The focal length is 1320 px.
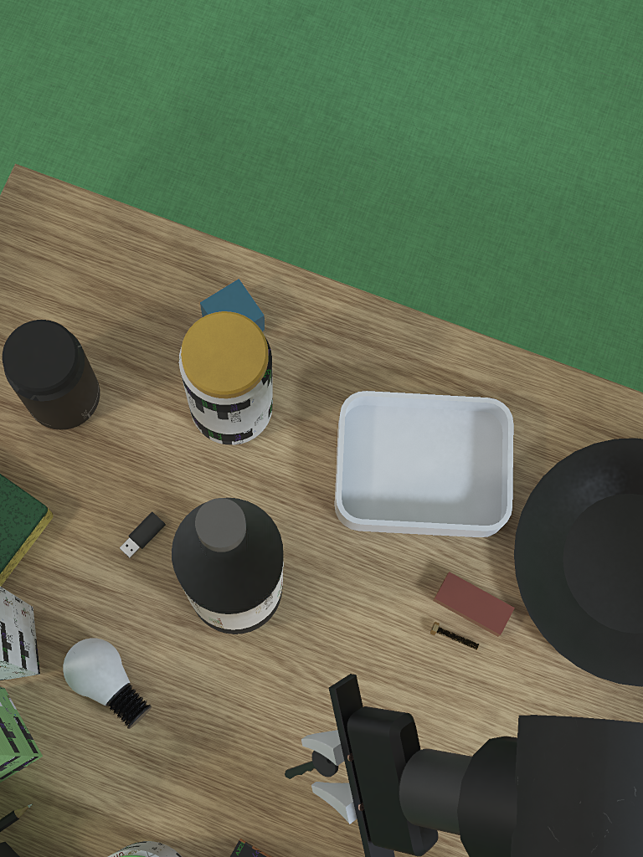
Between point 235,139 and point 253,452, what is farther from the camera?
point 235,139

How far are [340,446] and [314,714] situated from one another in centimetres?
21.6

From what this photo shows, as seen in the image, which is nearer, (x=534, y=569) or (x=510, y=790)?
(x=510, y=790)

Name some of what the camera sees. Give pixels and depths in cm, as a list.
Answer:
- USB stick [142, 535]: 107.6 cm
- jar [51, 374]: 99.6 cm

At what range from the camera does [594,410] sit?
112.4cm

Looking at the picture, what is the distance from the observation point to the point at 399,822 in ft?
2.638

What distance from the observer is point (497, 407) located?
1.092 meters

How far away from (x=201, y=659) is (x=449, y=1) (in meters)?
1.199

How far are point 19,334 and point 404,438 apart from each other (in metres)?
0.328

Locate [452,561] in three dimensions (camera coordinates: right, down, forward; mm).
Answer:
(108, 110, 1088)

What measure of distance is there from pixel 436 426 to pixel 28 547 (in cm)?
35.2

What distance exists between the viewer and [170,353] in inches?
44.25

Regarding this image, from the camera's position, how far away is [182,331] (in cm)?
112.9

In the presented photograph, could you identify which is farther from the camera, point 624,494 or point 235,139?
point 235,139

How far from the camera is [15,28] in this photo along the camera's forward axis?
1874 millimetres

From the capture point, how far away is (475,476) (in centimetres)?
110.3

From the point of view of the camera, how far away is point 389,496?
1096 mm

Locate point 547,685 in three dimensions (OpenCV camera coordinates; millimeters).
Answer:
(182, 207, 1066)
